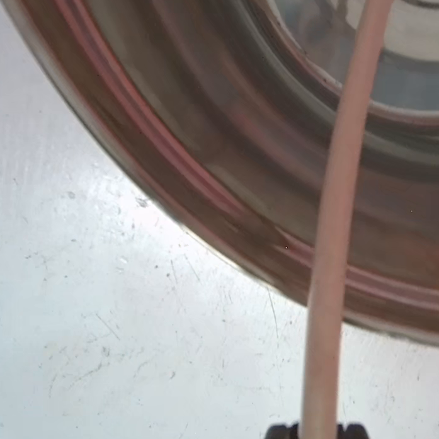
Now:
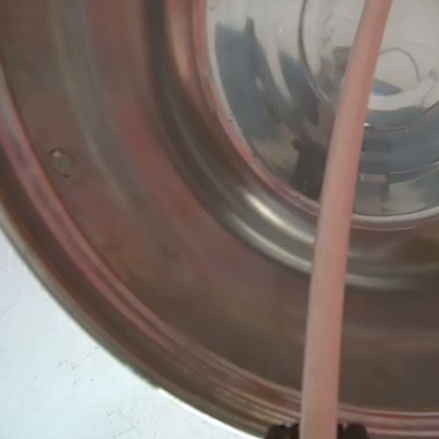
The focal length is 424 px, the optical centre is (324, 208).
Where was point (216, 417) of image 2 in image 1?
[264, 270]
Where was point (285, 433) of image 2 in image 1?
on the gripper
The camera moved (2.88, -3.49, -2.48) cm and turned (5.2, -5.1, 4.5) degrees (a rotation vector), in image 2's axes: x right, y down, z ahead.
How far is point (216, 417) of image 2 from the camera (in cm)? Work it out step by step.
In image 1: (264, 270)
Lens distortion: small, but non-square pixels can throw off triangulation
Depth by eye ≈ 13.0 cm
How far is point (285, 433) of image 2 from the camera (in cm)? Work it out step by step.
In image 1: it moves with the camera, so can't triangulate
Depth by eye ≈ 8.7 cm
